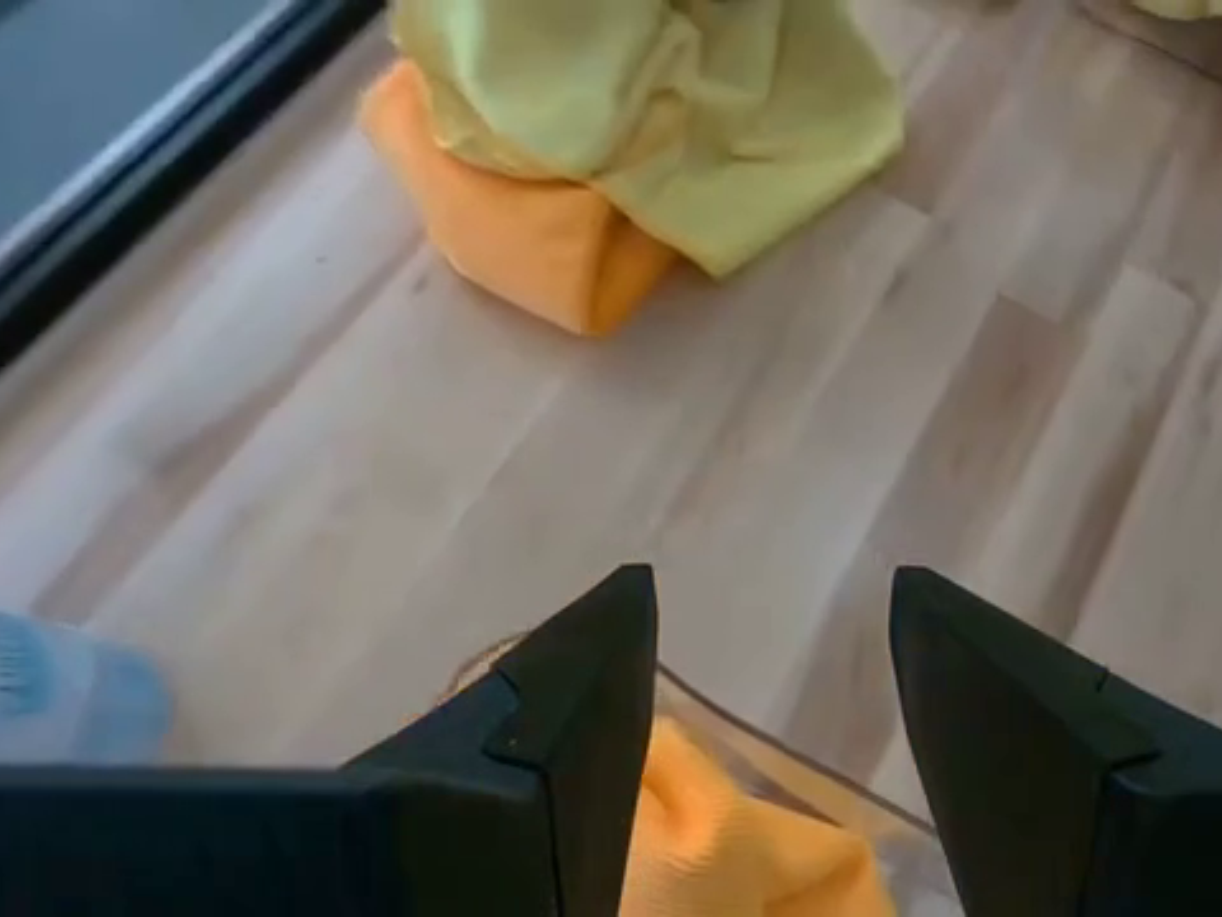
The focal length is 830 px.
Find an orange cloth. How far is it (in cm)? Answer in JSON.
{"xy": [535, 238], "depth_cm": 31.3}
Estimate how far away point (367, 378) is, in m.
0.330
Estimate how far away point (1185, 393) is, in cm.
35.8
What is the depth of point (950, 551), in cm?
32.5
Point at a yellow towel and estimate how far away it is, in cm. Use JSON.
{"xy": [711, 105], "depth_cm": 33.4}
